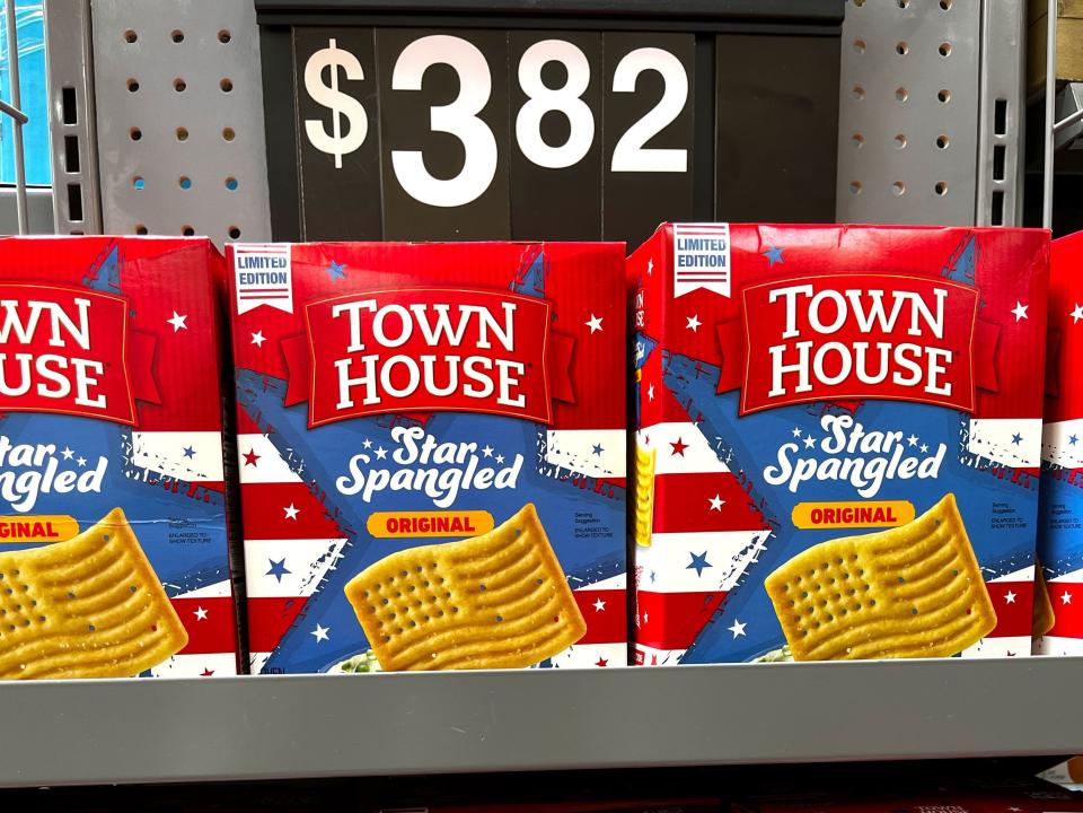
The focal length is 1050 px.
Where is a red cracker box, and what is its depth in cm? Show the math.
Pixel: (835, 440)
Edge pixels: (791, 657), (882, 227)
Span in the image = sqrt((882 - 791)^2 + (657 - 227)^2) = 440 px
Physical span: about 18.7 cm
Distance from the camera = focal length * physical span / span in the image = 1050 * 18.7 / 440 = 44.6 cm
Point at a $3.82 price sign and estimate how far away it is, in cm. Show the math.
Pixel: (493, 132)
Edge pixels: (300, 132), (710, 146)
Span in the image = sqrt((710 - 300)^2 + (146 - 132)^2) = 410 px
Physical span: about 24.3 cm
Distance from the camera = focal length * physical span / span in the image = 1050 * 24.3 / 410 = 62.2 cm
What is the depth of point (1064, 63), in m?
0.62
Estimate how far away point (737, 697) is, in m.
0.41
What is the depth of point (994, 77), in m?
0.66
